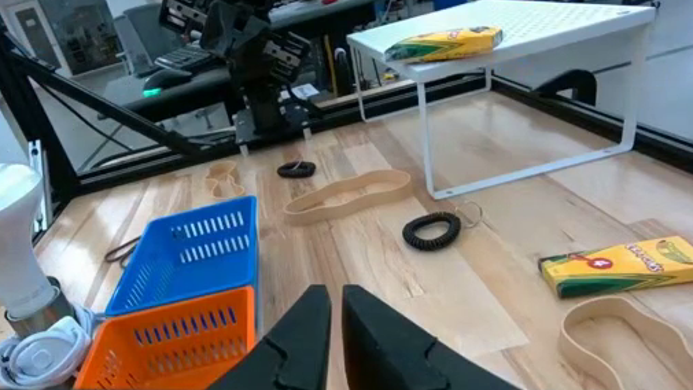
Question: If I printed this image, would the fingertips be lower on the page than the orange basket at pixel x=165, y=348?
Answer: no

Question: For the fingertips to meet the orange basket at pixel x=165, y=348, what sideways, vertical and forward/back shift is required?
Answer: left: 10.5 cm, down: 14.2 cm and forward: 17.9 cm

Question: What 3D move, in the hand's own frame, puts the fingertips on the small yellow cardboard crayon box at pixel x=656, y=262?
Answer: right: 23.9 cm, down: 7.4 cm and forward: 18.1 cm

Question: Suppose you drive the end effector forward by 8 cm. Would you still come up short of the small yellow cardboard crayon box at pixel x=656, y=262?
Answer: yes

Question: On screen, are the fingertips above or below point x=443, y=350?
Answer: above

